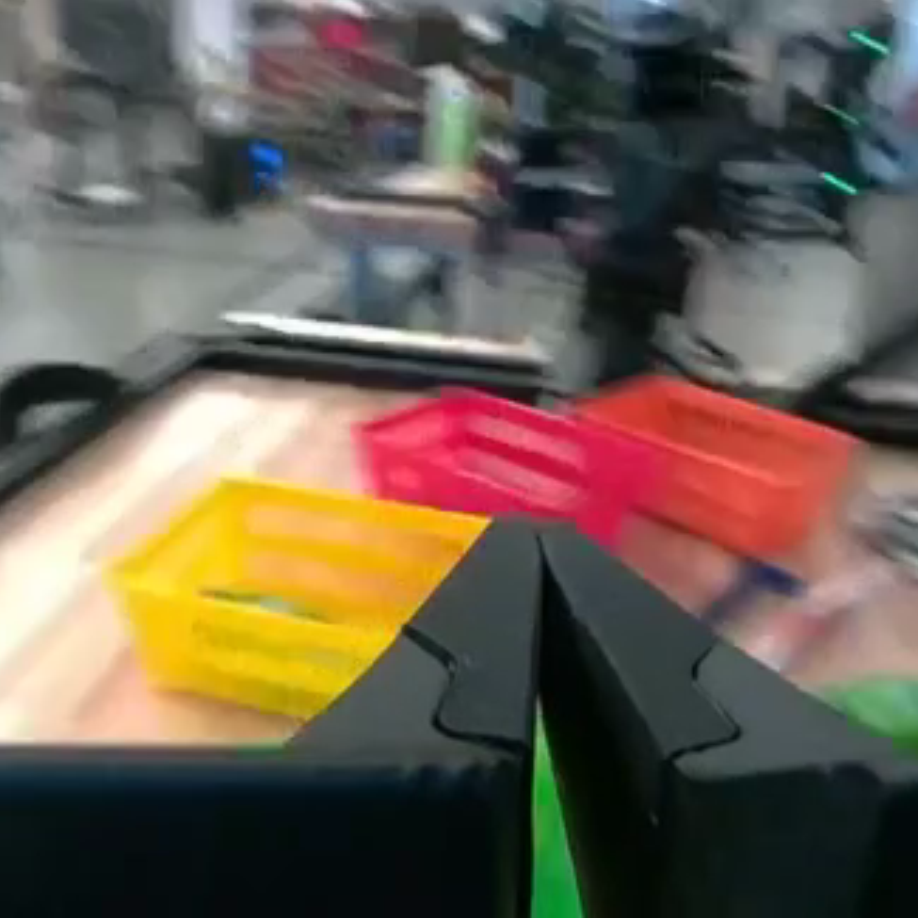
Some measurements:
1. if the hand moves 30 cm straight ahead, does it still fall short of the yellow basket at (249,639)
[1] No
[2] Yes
1
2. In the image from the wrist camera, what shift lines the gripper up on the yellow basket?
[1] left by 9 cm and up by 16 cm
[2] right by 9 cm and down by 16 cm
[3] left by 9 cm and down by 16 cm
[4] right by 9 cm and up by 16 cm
3
